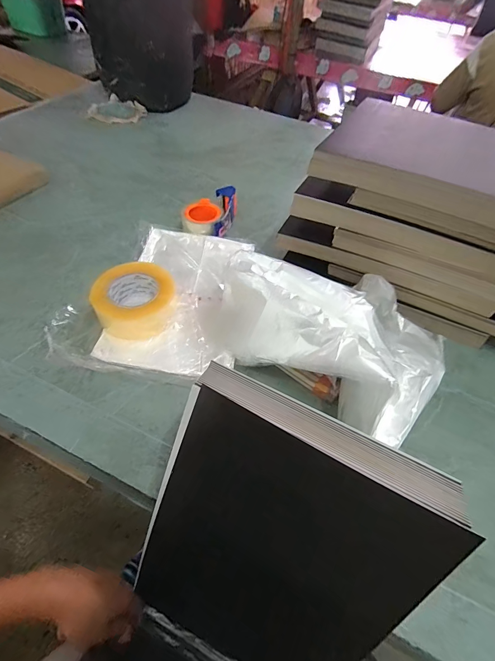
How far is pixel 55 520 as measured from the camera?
1173 mm

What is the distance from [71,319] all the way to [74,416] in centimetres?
17.2

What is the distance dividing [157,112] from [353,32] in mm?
1274

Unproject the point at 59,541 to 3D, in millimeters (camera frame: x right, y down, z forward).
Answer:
(-635, 712, 1132)

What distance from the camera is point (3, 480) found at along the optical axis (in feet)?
4.053

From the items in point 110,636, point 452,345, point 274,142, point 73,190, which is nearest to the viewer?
point 110,636

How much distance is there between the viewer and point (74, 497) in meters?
1.203

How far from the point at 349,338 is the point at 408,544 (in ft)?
1.077

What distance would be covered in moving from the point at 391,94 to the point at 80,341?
6.776ft

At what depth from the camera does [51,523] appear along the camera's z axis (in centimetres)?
117.0

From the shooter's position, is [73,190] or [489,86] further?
[489,86]

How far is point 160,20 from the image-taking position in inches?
37.86

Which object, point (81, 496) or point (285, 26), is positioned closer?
point (81, 496)

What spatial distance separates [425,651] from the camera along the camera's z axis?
0.342m

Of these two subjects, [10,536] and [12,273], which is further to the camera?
[10,536]

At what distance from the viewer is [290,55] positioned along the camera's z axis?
5.947ft

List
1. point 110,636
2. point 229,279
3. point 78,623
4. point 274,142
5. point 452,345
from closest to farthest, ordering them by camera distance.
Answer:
point 78,623 < point 110,636 < point 229,279 < point 452,345 < point 274,142

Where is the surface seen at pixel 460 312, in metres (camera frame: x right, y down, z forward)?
(0.356, -0.029, 0.561)

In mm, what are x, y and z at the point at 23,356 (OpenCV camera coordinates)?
(-351, 41, 525)

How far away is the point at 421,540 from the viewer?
1.583 ft

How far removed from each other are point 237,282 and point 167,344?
0.148m

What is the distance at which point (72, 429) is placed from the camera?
0.460 metres

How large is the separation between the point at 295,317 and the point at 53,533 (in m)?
1.236
